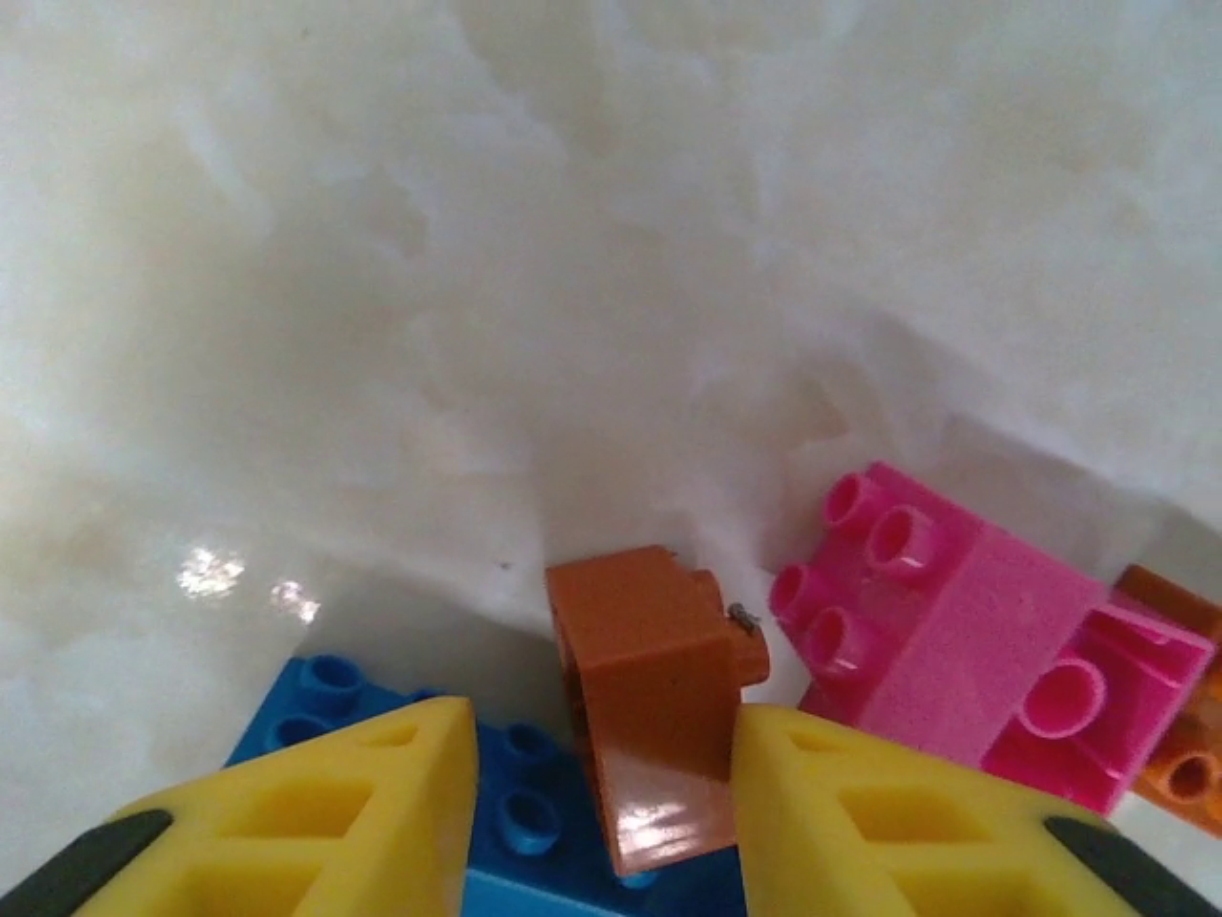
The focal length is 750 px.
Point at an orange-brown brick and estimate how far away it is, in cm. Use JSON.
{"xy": [650, 709], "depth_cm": 9.2}
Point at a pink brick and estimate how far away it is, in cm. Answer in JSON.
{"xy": [955, 652], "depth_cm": 9.4}
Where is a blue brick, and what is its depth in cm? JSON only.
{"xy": [327, 698], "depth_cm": 11.0}
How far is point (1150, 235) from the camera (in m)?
0.114
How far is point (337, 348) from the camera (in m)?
0.108
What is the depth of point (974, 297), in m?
0.114
